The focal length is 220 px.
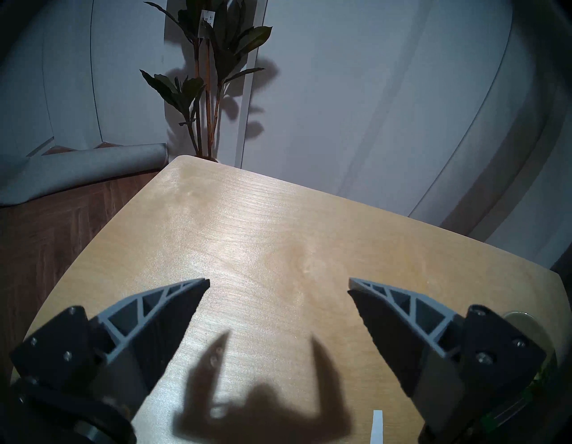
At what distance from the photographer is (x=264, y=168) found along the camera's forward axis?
5.515 ft

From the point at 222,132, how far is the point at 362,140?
0.918 meters

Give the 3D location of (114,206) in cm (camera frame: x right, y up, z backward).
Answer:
(-102.4, 8.2, -122.5)

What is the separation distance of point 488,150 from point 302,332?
1.889m

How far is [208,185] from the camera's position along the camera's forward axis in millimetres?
364

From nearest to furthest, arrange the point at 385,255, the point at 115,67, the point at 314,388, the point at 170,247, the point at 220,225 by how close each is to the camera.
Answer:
1. the point at 314,388
2. the point at 170,247
3. the point at 220,225
4. the point at 385,255
5. the point at 115,67

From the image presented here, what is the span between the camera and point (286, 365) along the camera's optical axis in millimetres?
199

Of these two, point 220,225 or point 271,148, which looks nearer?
point 220,225

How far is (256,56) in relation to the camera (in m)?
1.191

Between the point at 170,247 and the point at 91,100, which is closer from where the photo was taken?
the point at 170,247

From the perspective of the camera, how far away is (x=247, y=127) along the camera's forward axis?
1.492 metres

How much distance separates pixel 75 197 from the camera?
1195 millimetres

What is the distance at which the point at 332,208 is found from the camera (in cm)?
39.5

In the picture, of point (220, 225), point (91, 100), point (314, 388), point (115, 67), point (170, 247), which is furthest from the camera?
point (91, 100)

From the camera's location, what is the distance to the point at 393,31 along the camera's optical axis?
97.9 cm

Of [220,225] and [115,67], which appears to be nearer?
[220,225]

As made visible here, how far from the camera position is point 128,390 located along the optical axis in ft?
0.188

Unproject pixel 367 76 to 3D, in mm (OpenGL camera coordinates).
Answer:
(502, 835, -1164)

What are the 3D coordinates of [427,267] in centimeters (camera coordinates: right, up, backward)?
(24.4, -7.8, -33.8)

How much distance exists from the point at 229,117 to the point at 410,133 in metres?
1.079

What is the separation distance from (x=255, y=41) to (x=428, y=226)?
42.57 inches

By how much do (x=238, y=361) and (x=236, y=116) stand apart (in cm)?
132.5

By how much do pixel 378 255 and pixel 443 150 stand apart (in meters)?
1.292
